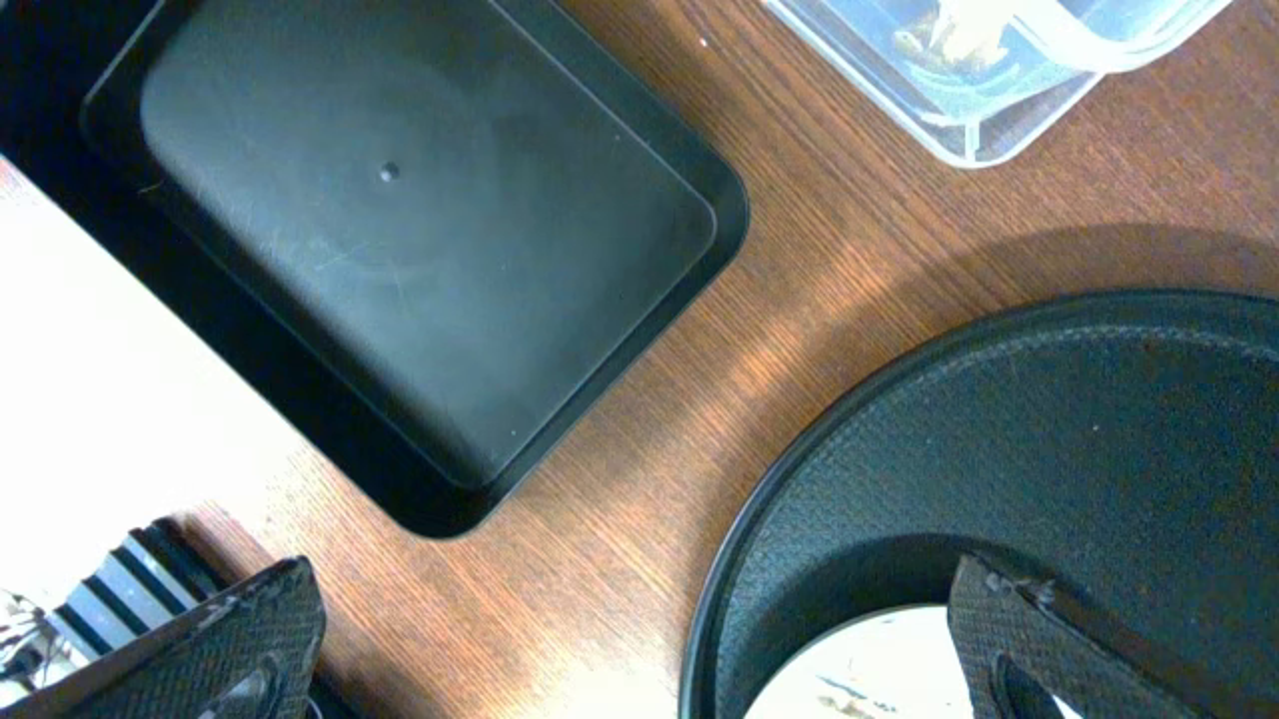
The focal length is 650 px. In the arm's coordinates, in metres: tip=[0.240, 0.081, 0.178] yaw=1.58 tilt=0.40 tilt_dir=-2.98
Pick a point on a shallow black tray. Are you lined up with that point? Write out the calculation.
Shallow black tray: at (464, 212)
Where the gripper would land: (666, 410)
Gap right in the picture ≈ -0.088 m
Gap up in the picture ≈ 0.085 m
Picture right, in the arm's axes = (cos(yaw), sin(yaw)) = (cos(1.58), sin(1.58)) = (-0.009, 1.000)
Picture up, in the arm's axes = (-sin(yaw), cos(yaw)) = (-1.000, -0.009)
Move = gap right × picture right + gap up × picture up = -0.088 × (-0.009, 1.000) + 0.085 × (-1.000, -0.009) = (-0.084, -0.089) m
Goal = tip + move = (0.240, 0.081) + (-0.084, -0.089) = (0.156, -0.008) m
Distance to move = √((-0.084)² + (-0.089)²) = 0.122 m
Lined up (within 0.02 m)? 0.122 ≥ 0.02, so no
